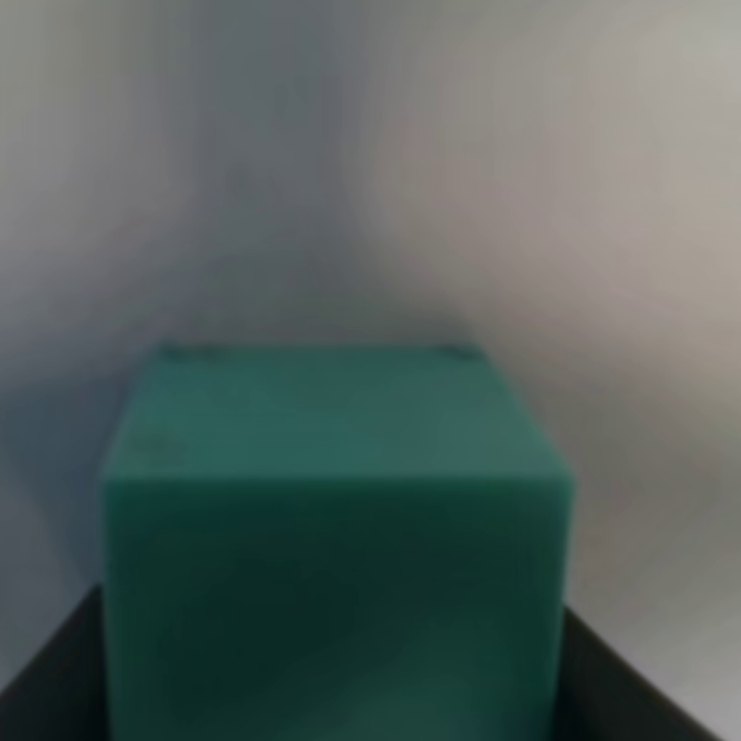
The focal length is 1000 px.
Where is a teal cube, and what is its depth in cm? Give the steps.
Pixel: (338, 532)
Edge pixels: (105, 556), (565, 556)
Apparent size = 565 - 105 = 460 px
Actual size ≈ 4.1 cm
Distance = focal length · actual size / apparent size = 1000 · 4.1 / 460 = 8.9 cm
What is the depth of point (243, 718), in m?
0.09
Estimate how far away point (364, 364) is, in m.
0.11
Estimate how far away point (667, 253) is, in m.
0.11
